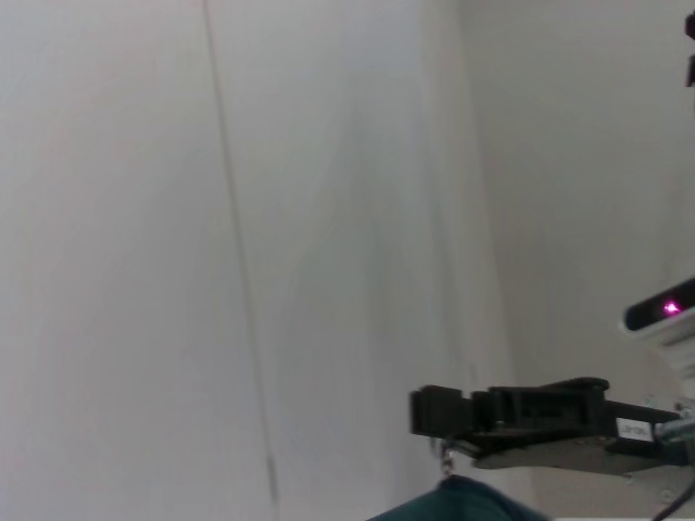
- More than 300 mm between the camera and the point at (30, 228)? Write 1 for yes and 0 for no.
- 1
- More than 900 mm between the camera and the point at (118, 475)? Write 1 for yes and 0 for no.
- 0
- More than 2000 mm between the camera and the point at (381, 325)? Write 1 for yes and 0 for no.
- 0
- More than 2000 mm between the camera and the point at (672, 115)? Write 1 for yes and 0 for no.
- 0
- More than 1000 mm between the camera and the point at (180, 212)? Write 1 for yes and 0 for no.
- 0
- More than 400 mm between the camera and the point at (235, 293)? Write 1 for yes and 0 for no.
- 1
